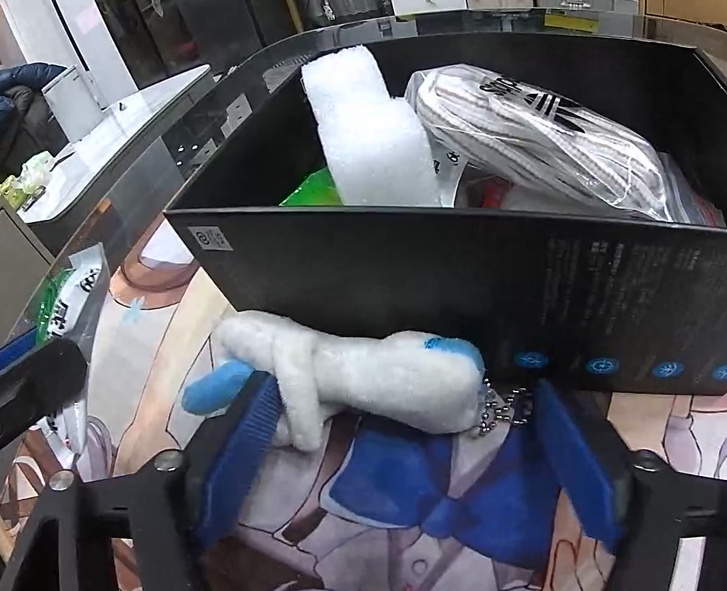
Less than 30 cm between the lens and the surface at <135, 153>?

no

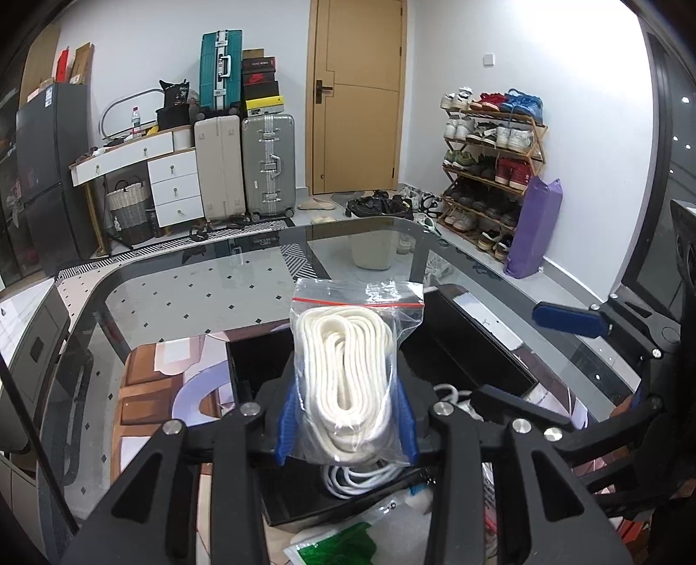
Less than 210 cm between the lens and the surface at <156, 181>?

yes

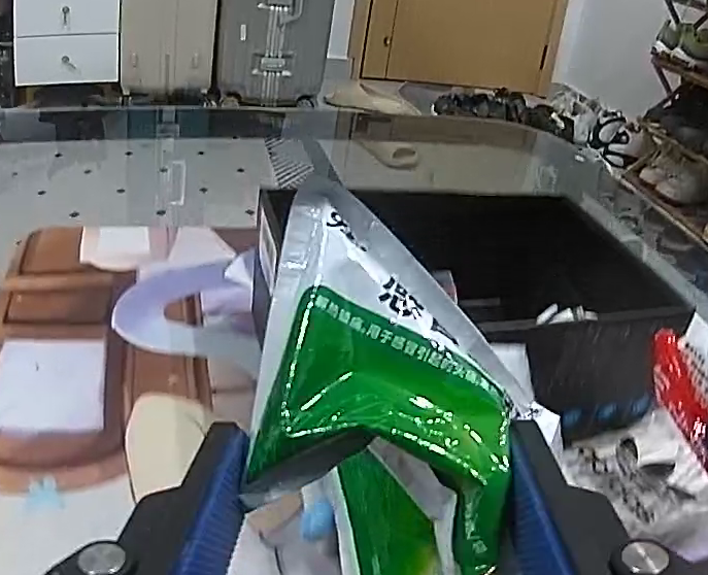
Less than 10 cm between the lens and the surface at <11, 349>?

no

